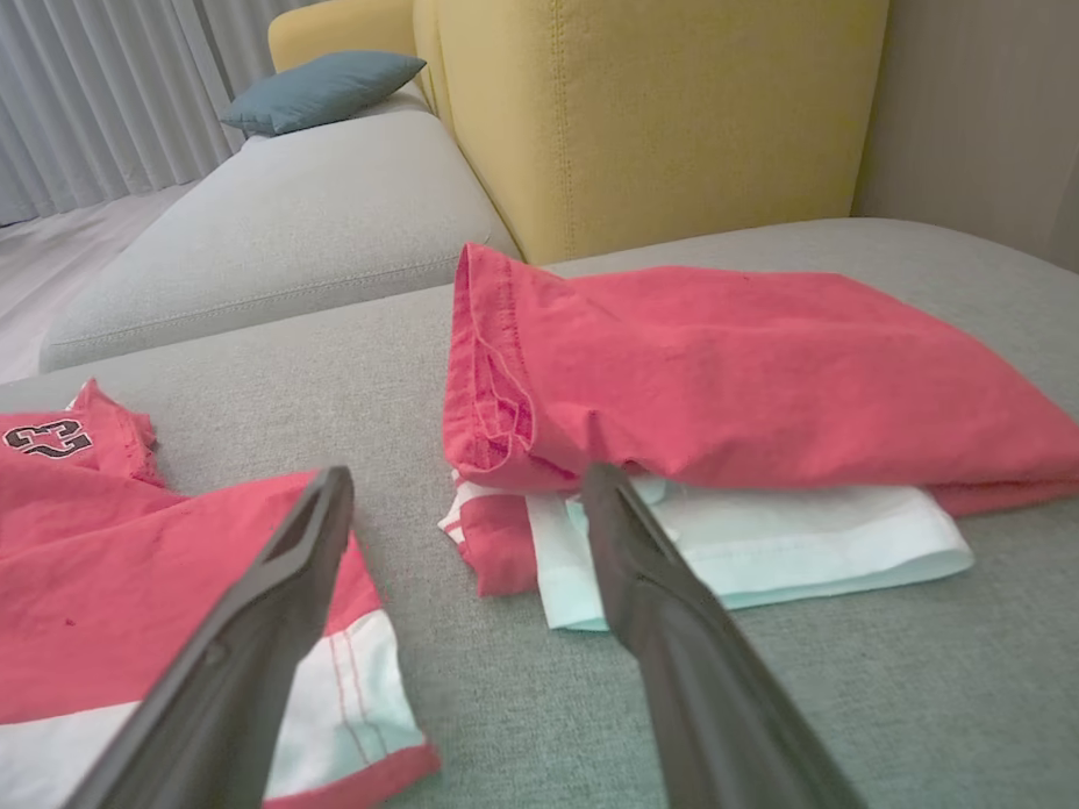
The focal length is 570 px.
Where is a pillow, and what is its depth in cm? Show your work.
Position in the image: (312, 95)
Edges: (235, 126), (410, 57)
Apparent span = √((410 − 235)² + (126 − 57)²) = 188 px
Actual span ≈ 53.1 cm
Depth = focal length × actual span ÷ apparent span = 570 × 53.1 ÷ 188 = 161.0 cm
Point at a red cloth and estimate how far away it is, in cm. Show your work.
Position in the image: (741, 380)
Edges: (449, 363), (1065, 414)
Apparent span = √((1065 − 449)² + (414 − 363)²) = 618 px
Actual span ≈ 21.8 cm
Depth = focal length × actual span ÷ apparent span = 570 × 21.8 ÷ 618 = 20.1 cm
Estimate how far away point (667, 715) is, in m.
0.070
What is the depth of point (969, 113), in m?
0.423
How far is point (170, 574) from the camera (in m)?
0.189
